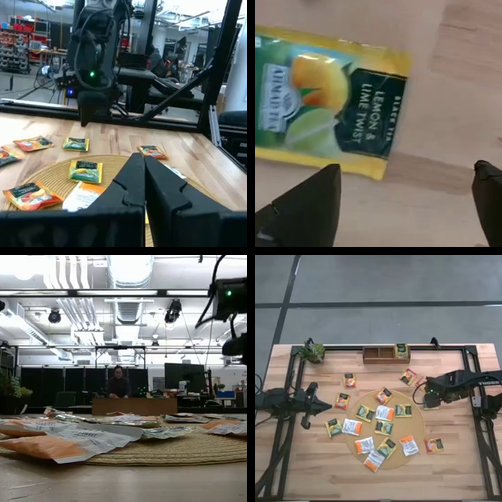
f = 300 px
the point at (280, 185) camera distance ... 16.3 centimeters
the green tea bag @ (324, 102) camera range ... 15.0 centimeters
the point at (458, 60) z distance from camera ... 14.6 centimeters
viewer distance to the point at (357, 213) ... 16.6 centimeters
